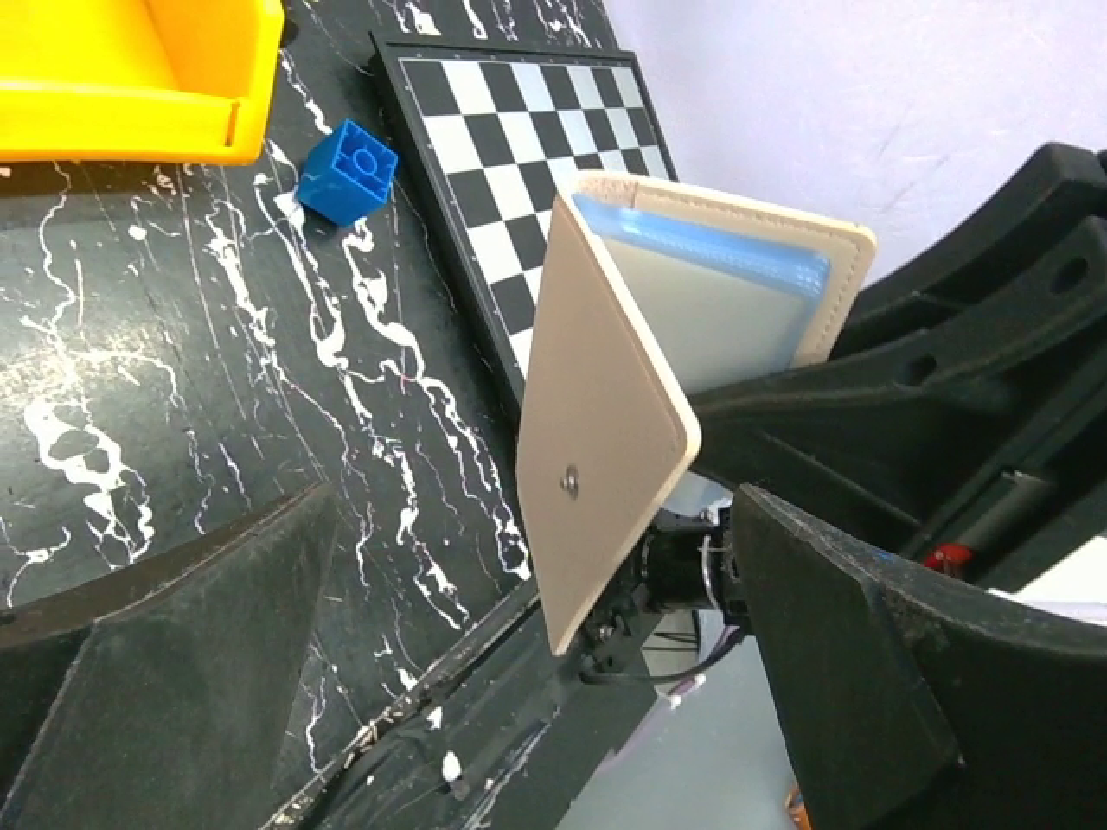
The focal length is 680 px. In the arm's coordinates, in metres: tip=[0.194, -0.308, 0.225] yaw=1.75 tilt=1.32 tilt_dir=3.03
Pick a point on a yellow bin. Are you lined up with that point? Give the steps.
Yellow bin: at (75, 90)
Spot straight below the gripper: (532, 503)
Gap right in the picture ≈ -0.077 m
Gap up in the picture ≈ 0.158 m
Picture right, in the arm's axes = (cos(yaw), sin(yaw)) = (cos(1.75), sin(1.75)) = (-0.178, 0.984)
Picture up, in the arm's axes = (-sin(yaw), cos(yaw)) = (-0.984, -0.178)
Move = gap right × picture right + gap up × picture up = -0.077 × (-0.178, 0.984) + 0.158 × (-0.984, -0.178) = (-0.142, -0.104) m
Goal = tip + move = (0.194, -0.308) + (-0.142, -0.104) = (0.052, -0.412) m
Distance to move = √((-0.142)² + (-0.104)²) = 0.176 m
Lined up (within 0.02 m)? 0.176 ≥ 0.02, so no
